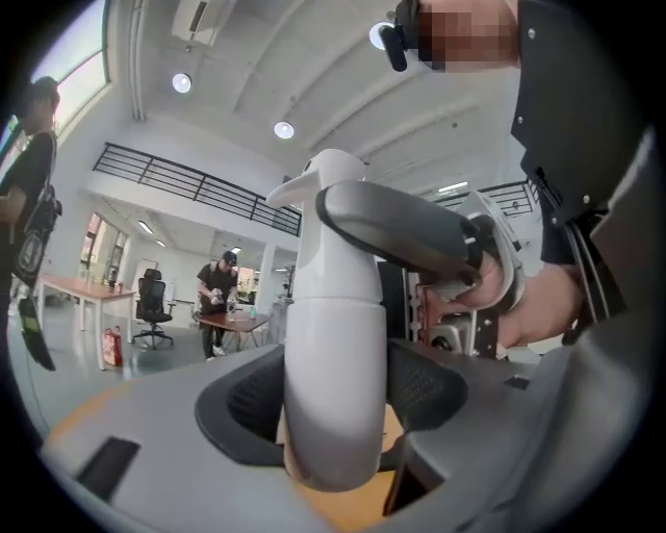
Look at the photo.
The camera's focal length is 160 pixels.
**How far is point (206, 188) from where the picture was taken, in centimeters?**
429.1

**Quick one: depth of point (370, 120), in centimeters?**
508.7

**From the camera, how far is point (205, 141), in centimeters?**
406.7

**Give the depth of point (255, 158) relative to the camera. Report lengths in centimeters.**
554.1

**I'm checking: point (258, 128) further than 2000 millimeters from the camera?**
yes

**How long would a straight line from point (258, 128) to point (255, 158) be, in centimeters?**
143.9

